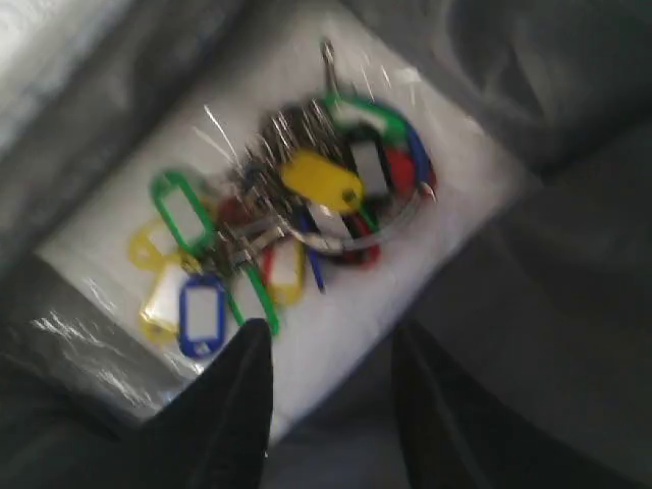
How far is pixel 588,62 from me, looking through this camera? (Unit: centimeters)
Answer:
20.2 cm
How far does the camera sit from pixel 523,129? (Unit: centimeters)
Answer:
23.6 cm
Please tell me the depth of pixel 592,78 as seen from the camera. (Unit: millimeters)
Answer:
203 mm
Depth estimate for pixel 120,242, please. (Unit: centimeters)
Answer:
25.6 cm
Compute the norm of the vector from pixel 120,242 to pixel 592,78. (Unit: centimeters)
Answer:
22.8 cm
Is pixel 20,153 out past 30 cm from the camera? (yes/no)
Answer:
no
